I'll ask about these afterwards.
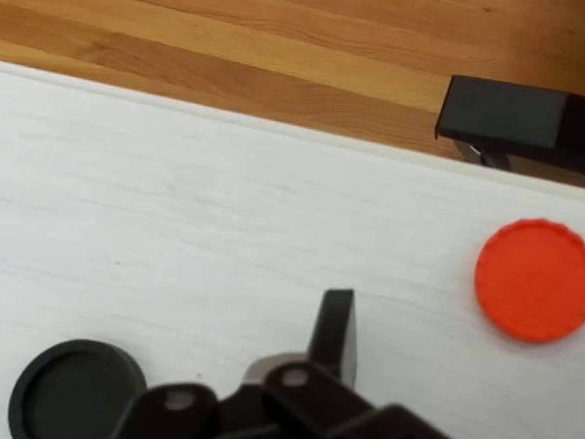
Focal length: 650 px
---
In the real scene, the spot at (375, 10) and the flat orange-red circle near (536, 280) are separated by 84.7 cm, point to point.
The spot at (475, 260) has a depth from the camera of 16.5 cm.
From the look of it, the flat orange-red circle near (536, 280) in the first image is 15.7 cm from the camera.
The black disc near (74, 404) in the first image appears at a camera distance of 17.1 cm.
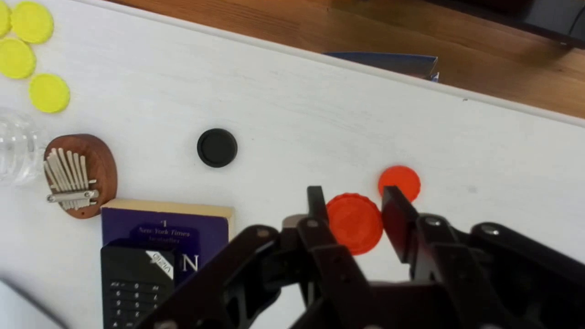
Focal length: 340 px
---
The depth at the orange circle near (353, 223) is 16.7 cm.
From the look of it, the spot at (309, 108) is 25.6 cm from the camera.
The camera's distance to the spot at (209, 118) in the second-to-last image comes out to 19.6 cm.
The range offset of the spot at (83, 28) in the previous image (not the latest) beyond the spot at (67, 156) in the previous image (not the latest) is 83.5 cm.
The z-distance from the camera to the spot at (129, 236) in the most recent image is 26.4 cm.
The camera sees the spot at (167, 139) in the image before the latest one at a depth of 19.5 cm.
